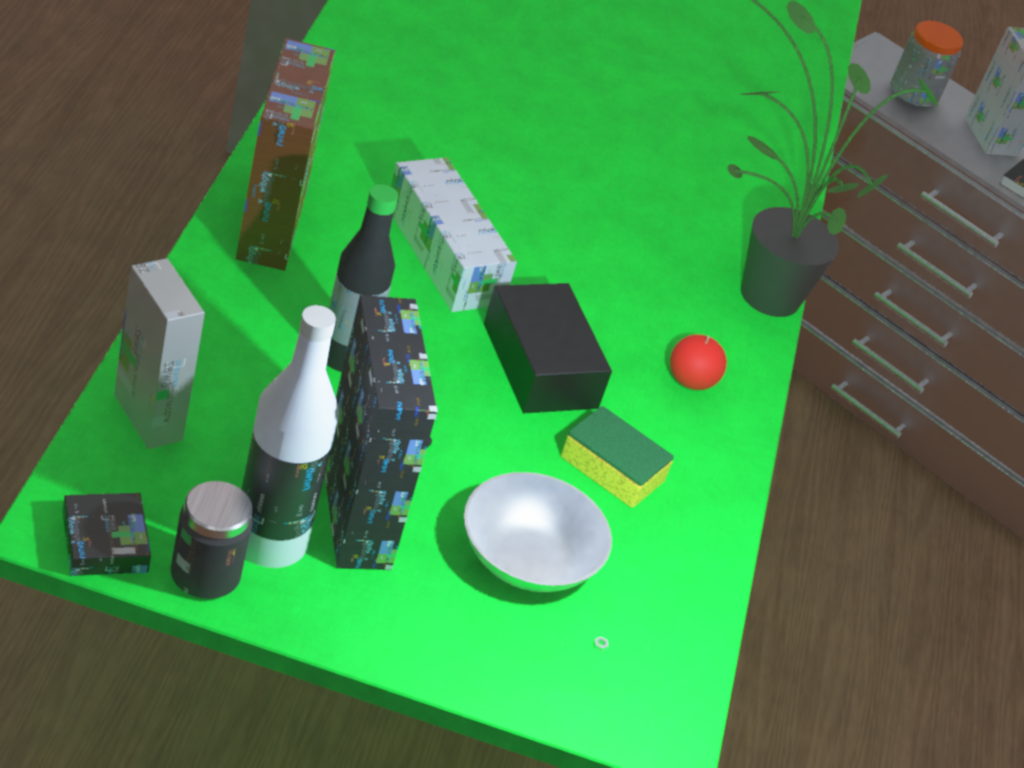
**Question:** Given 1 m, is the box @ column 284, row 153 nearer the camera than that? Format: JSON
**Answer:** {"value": false}

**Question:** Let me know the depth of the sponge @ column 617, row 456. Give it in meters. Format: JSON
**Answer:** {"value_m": 2.11}

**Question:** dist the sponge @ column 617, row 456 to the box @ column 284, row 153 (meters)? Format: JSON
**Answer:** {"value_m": 0.50}

